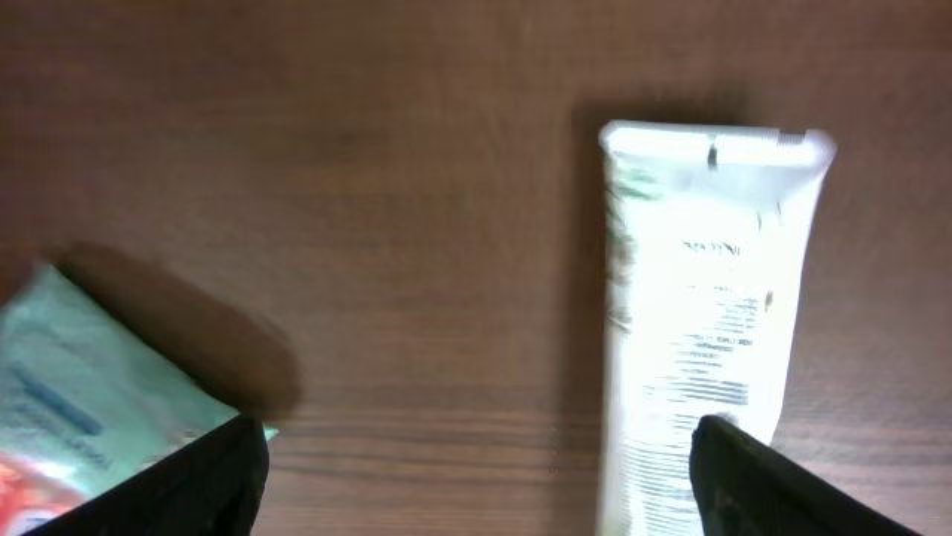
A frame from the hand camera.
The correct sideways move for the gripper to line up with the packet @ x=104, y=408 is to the left.
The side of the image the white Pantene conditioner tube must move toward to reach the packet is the left.
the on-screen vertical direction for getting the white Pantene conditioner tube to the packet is down
